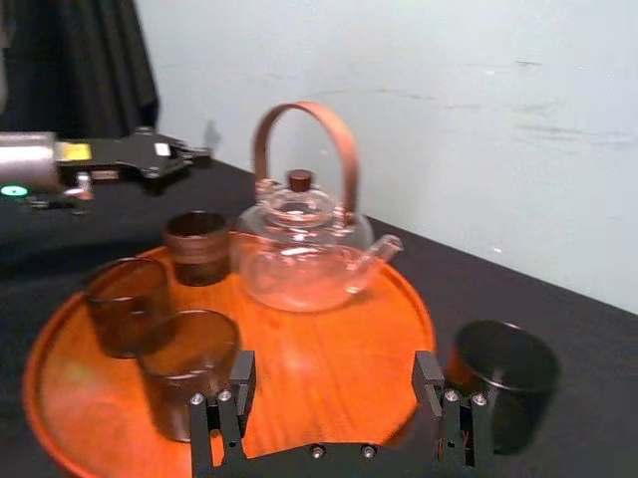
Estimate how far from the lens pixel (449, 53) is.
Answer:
17.7 in
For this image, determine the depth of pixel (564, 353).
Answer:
13.2 in
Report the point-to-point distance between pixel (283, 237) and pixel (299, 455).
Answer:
9.9 in
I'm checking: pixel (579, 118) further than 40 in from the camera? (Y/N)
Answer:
N
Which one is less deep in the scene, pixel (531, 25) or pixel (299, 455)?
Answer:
Pixel (299, 455)
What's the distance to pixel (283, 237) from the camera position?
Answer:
14.2 in
